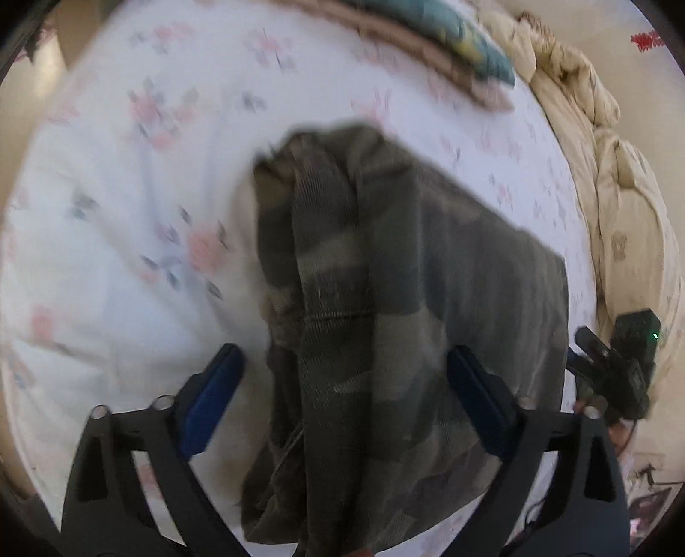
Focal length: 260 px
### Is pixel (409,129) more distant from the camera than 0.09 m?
yes

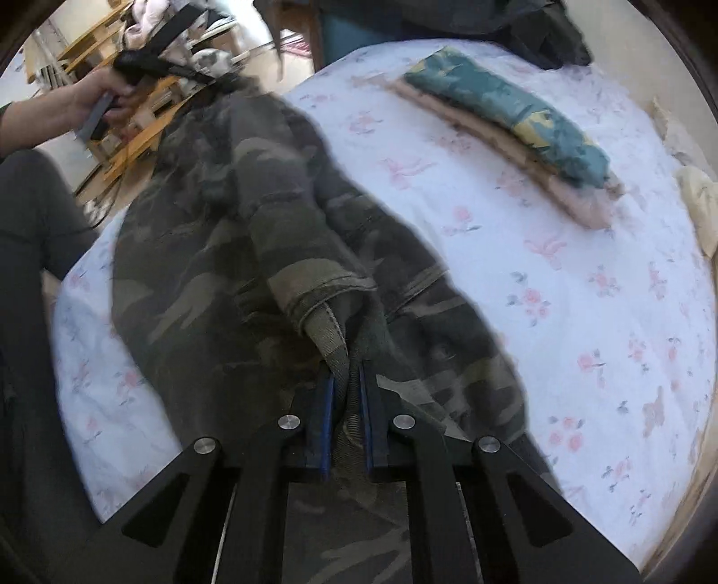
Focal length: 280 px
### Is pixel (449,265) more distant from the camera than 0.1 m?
yes

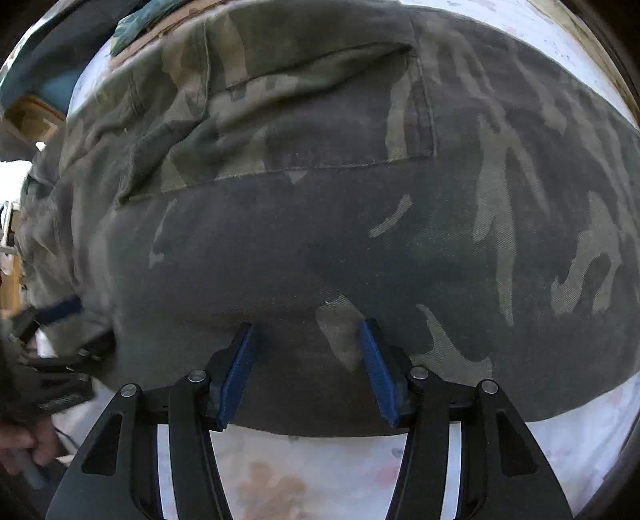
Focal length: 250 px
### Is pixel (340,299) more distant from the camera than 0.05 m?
yes

